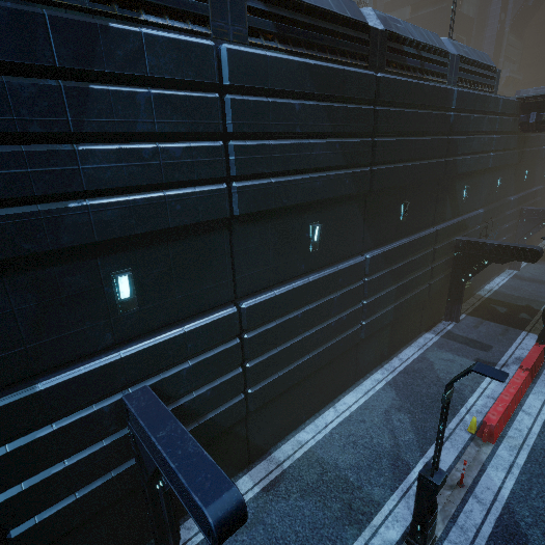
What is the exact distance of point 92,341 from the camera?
6.57 metres

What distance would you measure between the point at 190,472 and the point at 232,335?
3929mm

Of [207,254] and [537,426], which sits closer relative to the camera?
[207,254]

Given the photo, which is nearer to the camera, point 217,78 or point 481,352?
point 217,78

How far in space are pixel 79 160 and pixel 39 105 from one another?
0.92 meters

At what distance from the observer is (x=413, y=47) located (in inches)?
497

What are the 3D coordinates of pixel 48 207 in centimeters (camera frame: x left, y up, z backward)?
(378, 110, -542)

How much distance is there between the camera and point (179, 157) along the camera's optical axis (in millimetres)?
6786

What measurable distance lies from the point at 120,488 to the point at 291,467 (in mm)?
5517

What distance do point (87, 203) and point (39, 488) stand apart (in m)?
5.64

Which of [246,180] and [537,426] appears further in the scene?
[537,426]

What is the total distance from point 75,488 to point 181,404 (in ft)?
8.75

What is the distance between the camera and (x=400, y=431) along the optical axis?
12.2m

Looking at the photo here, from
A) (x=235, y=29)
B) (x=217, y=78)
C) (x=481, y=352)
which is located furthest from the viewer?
(x=481, y=352)

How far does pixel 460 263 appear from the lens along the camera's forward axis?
60.9 feet

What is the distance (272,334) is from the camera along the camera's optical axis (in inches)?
392

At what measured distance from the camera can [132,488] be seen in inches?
304

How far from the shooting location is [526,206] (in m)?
27.2

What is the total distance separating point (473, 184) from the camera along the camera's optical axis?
1901 cm

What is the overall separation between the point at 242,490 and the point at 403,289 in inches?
414

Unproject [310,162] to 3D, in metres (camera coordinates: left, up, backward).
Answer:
(-1.06, 3.09, -9.48)

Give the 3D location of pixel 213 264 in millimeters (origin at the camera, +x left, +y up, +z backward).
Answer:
(1490, 198, -8197)

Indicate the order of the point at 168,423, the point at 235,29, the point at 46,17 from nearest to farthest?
the point at 46,17 < the point at 168,423 < the point at 235,29
